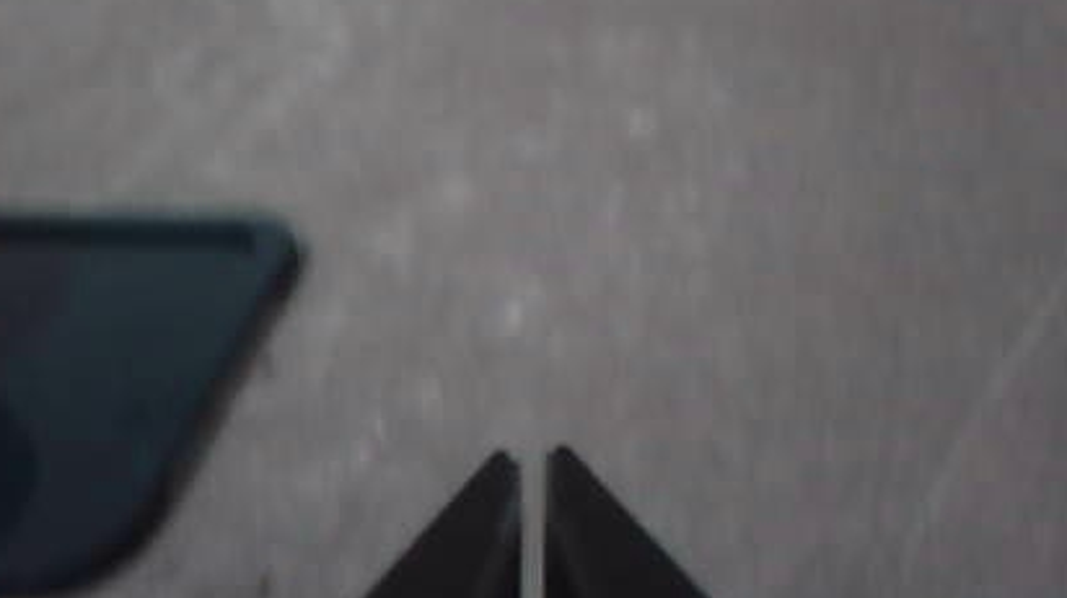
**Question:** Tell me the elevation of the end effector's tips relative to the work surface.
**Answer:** I'd estimate 120 millimetres.

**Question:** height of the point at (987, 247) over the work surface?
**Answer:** It's 0 millimetres up.

